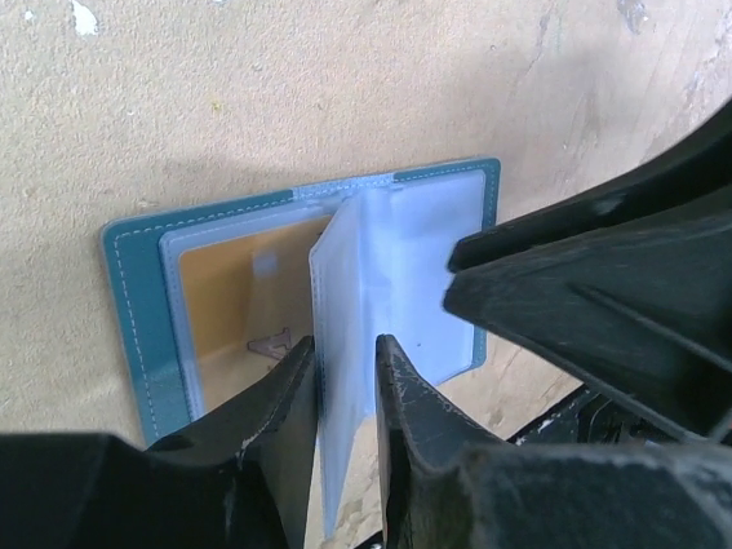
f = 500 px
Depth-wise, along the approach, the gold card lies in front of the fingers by 2 centimeters.
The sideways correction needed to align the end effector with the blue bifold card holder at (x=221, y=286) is 4 centimeters left.
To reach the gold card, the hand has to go left.
